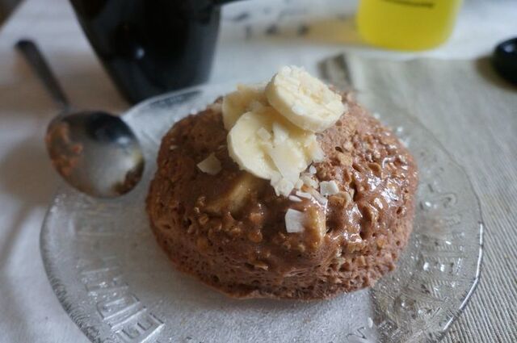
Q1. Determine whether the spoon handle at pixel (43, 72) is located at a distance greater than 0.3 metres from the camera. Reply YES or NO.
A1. YES.

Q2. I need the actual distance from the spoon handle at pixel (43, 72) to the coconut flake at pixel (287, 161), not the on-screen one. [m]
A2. 0.196 metres.

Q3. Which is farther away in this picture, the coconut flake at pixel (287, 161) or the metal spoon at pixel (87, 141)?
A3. The metal spoon.

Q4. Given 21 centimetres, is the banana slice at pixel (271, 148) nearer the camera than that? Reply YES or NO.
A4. NO.

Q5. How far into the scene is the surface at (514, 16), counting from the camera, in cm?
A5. 48.5 centimetres.

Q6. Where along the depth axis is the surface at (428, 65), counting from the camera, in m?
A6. 0.437 metres.

